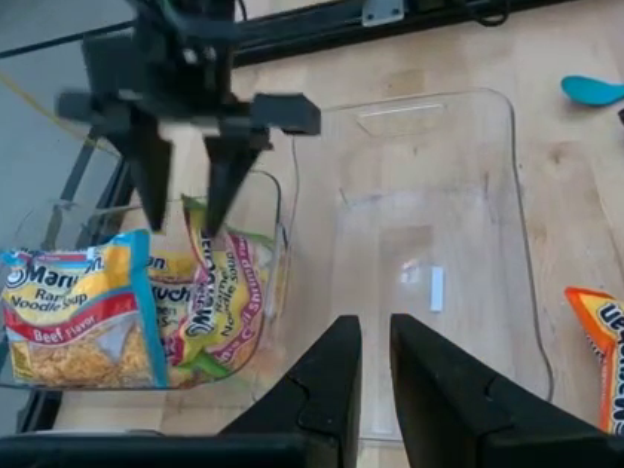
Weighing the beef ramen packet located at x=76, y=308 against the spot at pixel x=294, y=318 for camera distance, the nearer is the beef ramen packet located at x=76, y=308.
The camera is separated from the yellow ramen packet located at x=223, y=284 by 338 mm.
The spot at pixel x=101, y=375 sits 354 mm from the camera.
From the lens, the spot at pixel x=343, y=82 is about 581 mm away.
